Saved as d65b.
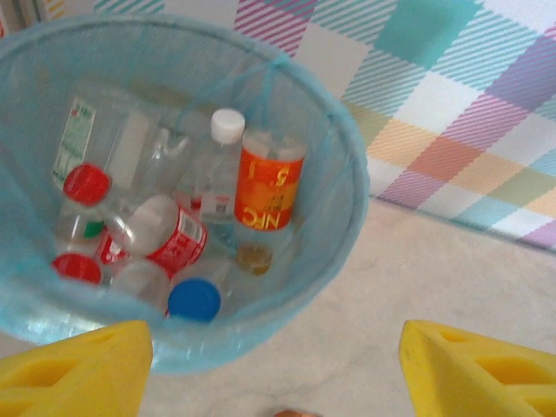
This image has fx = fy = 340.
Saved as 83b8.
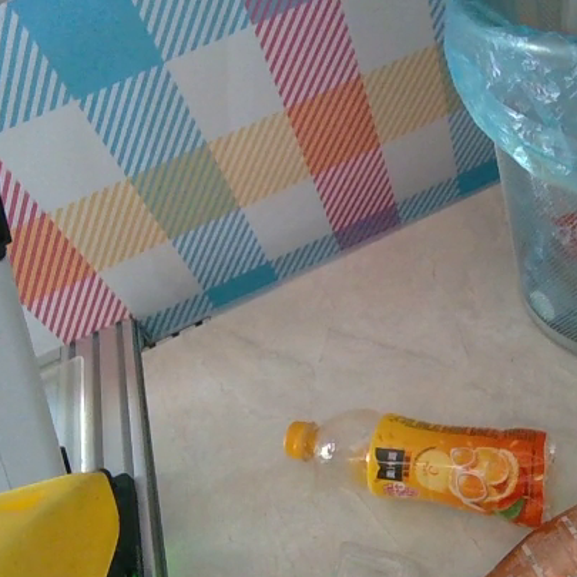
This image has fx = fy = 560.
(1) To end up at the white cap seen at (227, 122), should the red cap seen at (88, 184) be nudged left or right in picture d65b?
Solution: right
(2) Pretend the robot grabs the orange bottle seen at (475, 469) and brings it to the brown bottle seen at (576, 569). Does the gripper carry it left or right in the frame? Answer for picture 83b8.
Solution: right
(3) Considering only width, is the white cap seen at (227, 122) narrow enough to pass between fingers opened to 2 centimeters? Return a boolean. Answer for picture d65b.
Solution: false
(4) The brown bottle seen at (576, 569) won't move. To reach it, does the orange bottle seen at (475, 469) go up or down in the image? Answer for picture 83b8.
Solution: down
